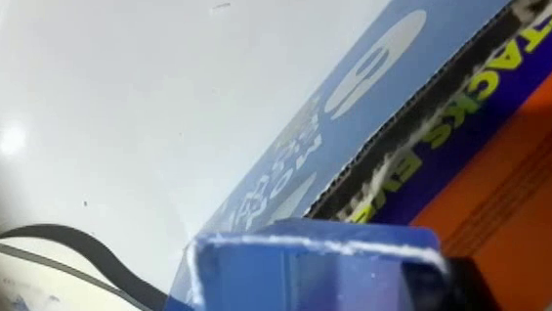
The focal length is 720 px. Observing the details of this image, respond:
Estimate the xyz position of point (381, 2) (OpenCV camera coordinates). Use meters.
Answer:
(0.074, -0.106, 0.507)

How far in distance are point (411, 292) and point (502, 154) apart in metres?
0.080

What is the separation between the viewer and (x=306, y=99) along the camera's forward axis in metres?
0.527

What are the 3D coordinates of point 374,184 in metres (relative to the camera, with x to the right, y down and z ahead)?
(0.033, 0.010, 0.235)

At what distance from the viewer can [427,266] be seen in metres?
0.158

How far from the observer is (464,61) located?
247mm

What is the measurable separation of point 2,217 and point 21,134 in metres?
0.070

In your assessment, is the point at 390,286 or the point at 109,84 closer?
the point at 390,286

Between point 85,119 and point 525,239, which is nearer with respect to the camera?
point 525,239

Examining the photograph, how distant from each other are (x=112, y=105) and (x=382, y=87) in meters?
0.264

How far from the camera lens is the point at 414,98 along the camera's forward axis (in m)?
0.265

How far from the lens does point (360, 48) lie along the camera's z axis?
1.557ft

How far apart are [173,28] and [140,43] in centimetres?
2.6

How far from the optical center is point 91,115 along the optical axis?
539 millimetres

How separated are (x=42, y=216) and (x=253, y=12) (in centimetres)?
22.6

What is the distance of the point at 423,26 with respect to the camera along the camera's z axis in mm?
355

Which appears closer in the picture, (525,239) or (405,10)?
(525,239)

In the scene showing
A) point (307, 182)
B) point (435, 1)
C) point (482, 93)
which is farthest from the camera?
point (435, 1)

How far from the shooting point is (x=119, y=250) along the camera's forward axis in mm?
565

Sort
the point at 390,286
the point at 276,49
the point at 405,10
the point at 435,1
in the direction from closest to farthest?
1. the point at 390,286
2. the point at 435,1
3. the point at 405,10
4. the point at 276,49

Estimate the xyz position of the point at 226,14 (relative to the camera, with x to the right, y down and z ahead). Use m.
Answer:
(-0.034, -0.098, 0.515)

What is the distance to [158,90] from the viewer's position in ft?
1.744

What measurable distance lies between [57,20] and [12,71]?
5.2cm
